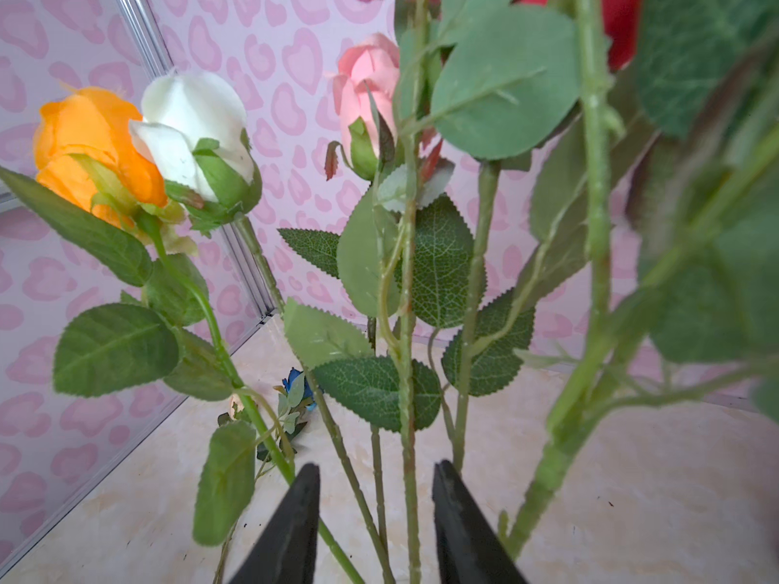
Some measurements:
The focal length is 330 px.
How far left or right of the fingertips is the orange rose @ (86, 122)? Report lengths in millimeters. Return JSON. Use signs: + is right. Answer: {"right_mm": -129}
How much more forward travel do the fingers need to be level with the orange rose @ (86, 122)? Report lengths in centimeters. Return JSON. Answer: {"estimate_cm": 10.6}
